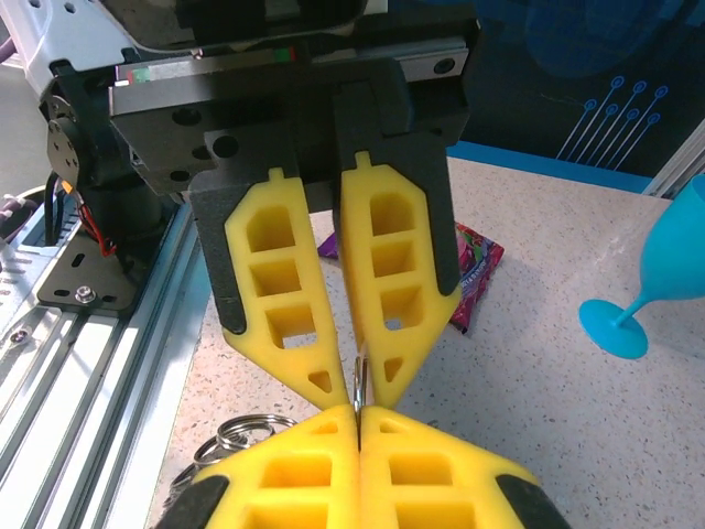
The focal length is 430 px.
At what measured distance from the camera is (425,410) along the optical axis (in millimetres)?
340

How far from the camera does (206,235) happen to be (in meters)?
0.100

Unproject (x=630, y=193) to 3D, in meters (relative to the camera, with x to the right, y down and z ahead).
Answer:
(0.435, -0.119, 0.672)

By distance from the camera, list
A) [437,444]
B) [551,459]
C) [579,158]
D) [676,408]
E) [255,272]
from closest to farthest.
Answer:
1. [437,444]
2. [255,272]
3. [551,459]
4. [676,408]
5. [579,158]

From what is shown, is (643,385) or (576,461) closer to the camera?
(576,461)

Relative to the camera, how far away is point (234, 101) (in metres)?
0.101

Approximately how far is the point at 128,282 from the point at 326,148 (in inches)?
11.67

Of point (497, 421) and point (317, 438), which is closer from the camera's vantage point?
point (317, 438)

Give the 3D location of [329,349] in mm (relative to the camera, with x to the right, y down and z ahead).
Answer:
(-6, 19, 102)

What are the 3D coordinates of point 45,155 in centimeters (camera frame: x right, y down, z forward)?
(-32.9, -12.0, 45.5)

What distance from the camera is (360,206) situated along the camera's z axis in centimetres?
10.3

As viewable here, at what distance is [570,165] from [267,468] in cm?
78.7

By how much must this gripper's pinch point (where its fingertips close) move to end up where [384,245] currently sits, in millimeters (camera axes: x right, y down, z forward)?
(6, -40, 11)

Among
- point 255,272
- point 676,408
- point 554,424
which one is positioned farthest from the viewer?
point 676,408

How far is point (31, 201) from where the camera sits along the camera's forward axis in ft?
1.315

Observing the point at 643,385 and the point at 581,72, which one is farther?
the point at 581,72

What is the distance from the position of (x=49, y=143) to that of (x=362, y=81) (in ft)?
0.982

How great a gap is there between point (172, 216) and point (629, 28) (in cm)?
62.9

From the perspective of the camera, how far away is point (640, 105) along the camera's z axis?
651 mm

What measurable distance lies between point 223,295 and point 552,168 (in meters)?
0.733

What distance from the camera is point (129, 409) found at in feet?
0.973

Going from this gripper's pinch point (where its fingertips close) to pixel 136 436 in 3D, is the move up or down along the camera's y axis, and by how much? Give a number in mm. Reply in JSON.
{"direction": "down", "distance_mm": 78}

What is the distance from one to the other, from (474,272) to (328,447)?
1.218 feet

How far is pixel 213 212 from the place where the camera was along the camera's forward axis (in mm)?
100

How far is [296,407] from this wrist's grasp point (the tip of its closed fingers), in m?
0.241

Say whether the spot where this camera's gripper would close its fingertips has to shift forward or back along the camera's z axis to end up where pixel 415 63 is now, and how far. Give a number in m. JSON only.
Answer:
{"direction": "forward", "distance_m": 0.023}

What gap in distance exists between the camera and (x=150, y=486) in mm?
267
